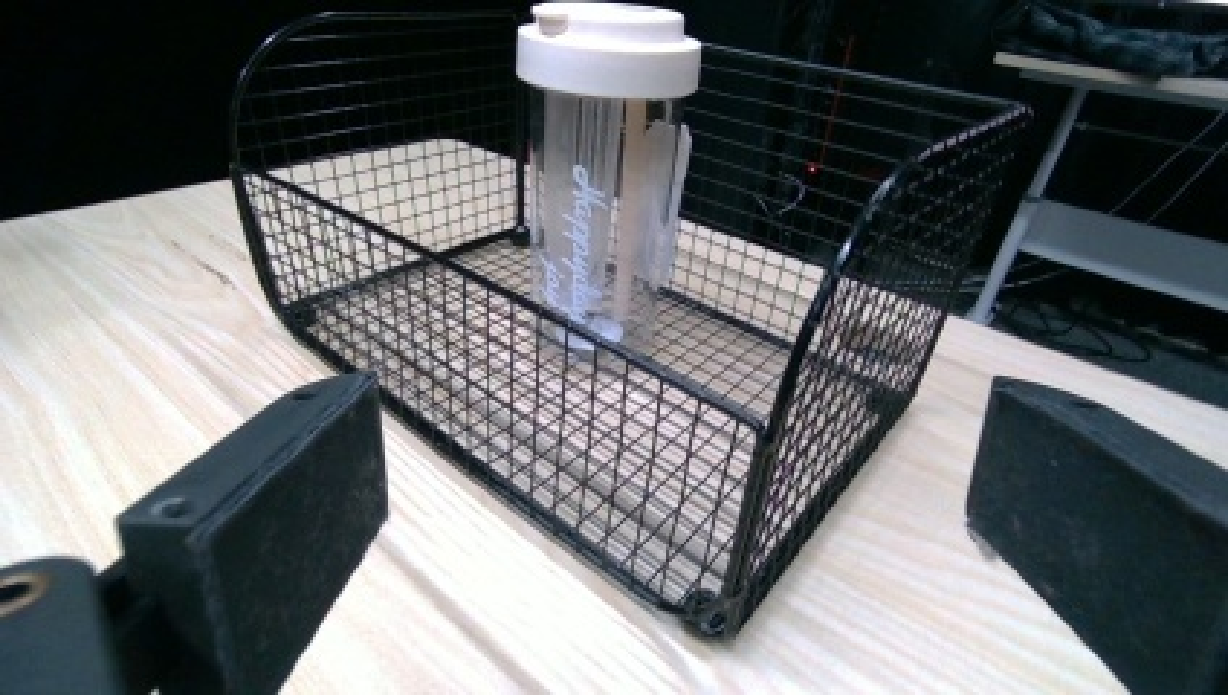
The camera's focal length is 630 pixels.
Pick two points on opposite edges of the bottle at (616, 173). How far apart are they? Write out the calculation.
Physical span ≈ 7.7 cm
Endpoints: (532, 163), (682, 181)
Span in pixels = sqrt((682 - 532)^2 + (181 - 163)^2) = 151 px
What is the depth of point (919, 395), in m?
0.374
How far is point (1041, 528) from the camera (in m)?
0.079
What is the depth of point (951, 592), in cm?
25.6
